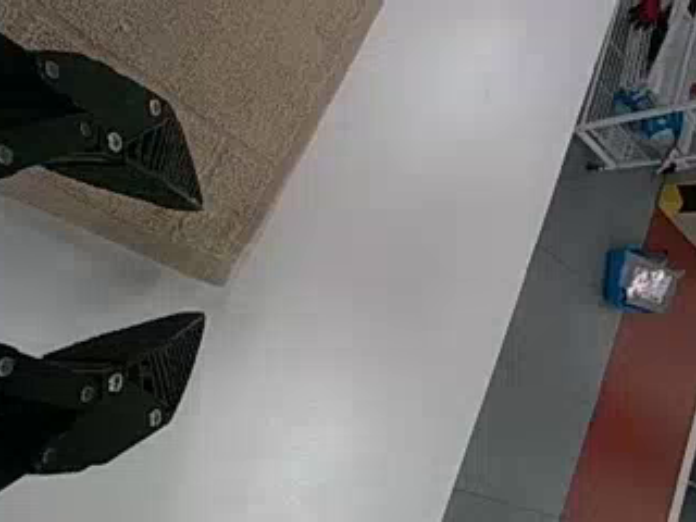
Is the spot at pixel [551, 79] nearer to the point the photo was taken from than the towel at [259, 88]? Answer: Nope.
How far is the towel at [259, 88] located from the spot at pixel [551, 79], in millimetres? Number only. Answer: 229
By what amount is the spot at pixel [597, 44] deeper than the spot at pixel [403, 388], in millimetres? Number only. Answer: 83
